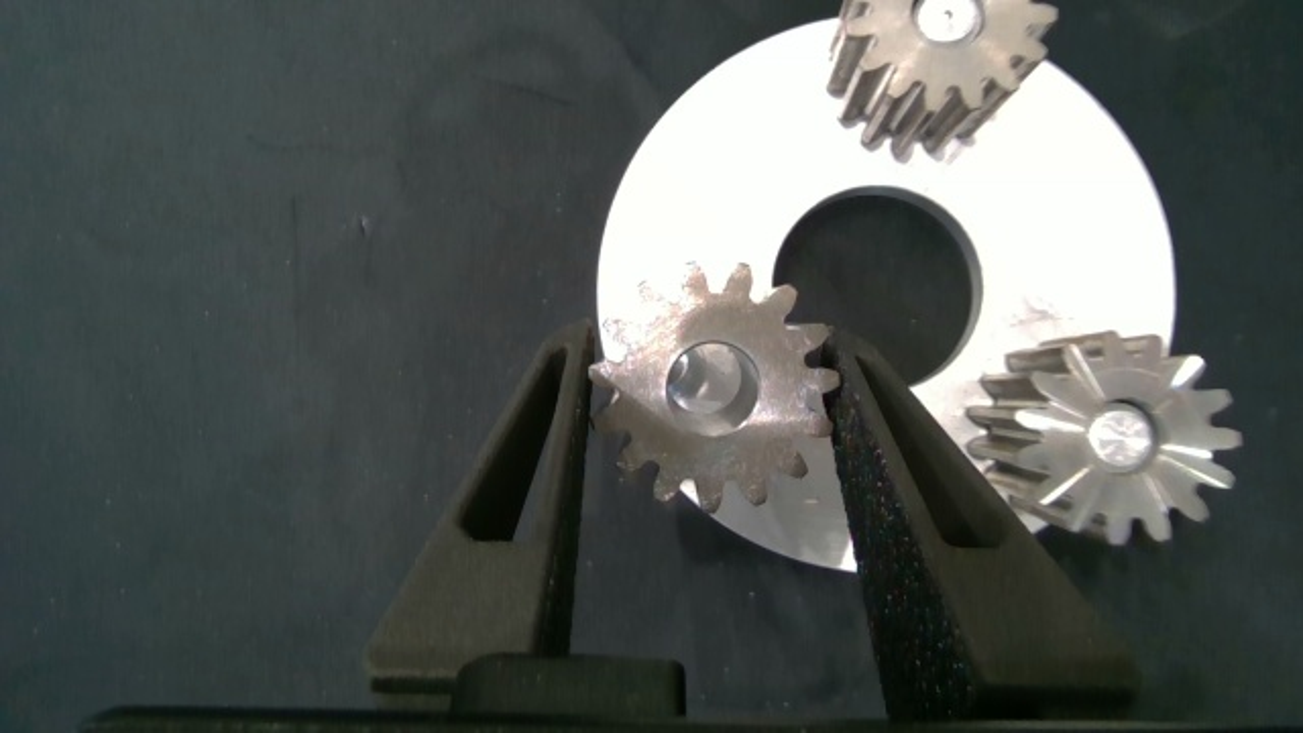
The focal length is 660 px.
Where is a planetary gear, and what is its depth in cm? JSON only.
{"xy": [933, 58], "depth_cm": 13.3}
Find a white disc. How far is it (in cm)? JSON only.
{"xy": [1043, 194], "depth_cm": 16.2}
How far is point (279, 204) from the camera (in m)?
0.185
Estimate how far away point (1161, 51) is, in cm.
16.8
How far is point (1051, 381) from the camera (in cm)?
13.4
